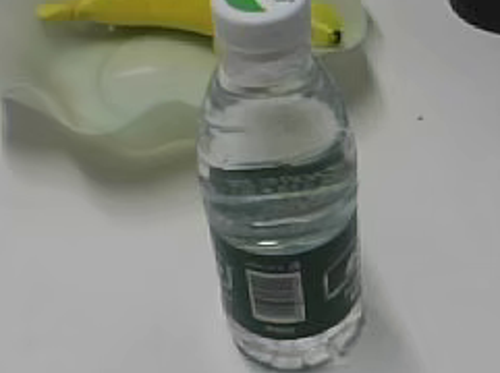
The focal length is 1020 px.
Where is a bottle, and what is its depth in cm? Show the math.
Pixel: (274, 135)
Endpoints: (199, 175), (356, 159)
Size in the image = sqrt((356 - 199)^2 + (175 - 159)^2) = 158 px
Actual size ≈ 5.5 cm
Distance = focal length * actual size / size in the image = 1020 * 5.5 / 158 = 35.5 cm
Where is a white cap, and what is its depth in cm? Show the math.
Pixel: (262, 1)
Endpoints: (212, 9), (310, 9)
Size in the image = 310 - 212 = 98 px
Actual size ≈ 3.0 cm
Distance = focal length * actual size / size in the image = 1020 * 3.0 / 98 = 31.2 cm
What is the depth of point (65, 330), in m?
0.451
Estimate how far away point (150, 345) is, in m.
0.442
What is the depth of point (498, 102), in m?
0.528
